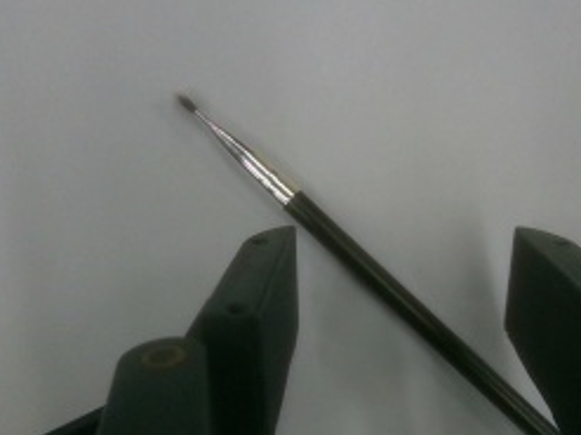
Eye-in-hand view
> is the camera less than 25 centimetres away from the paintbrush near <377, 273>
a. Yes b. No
a
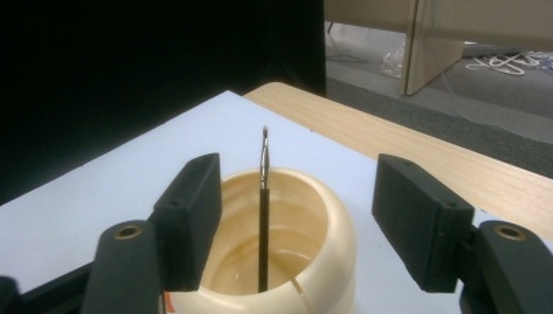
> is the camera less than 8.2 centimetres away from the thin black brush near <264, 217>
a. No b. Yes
a
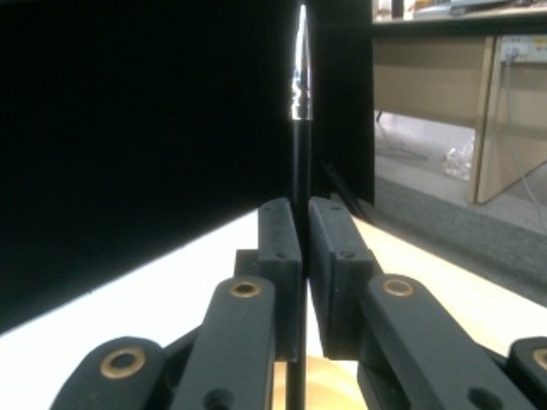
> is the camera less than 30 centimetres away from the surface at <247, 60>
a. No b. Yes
a
